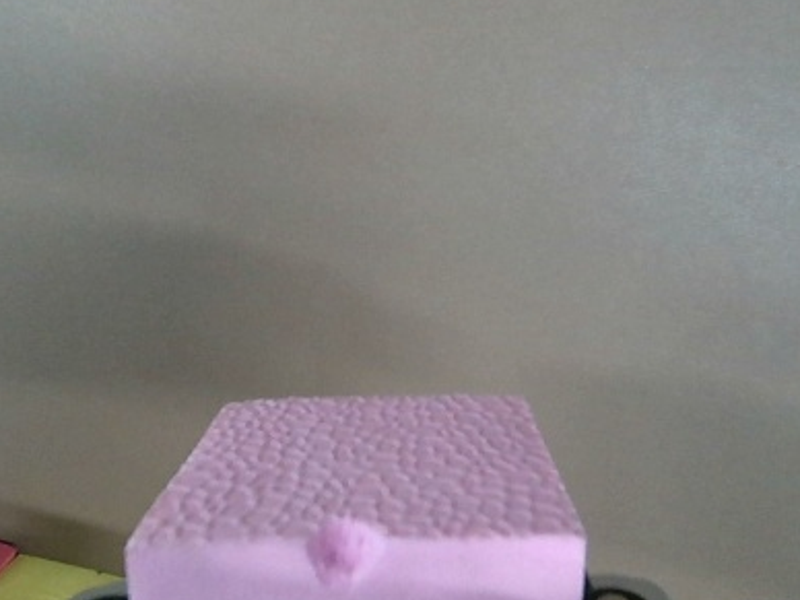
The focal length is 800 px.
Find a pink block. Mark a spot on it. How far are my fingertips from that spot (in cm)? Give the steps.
Where the fingertips would meet: at (377, 524), depth ≈ 16.4 cm
Pink block: at (398, 539), depth ≈ 10.5 cm
Forward = object depth - fingertip depth = 10.5 - 16.4 = -5.9 cm
Right of the fingertips ≈ 0.7 cm
Down from the fingertips ≈ -2.0 cm
Total distance = √(forward² + right² + down²) = √((-5.9)² + 0.7² + (-2.0)²) = 6.3 cm
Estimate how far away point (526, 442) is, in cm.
14.0
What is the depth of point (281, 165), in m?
0.321
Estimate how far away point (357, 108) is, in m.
0.317
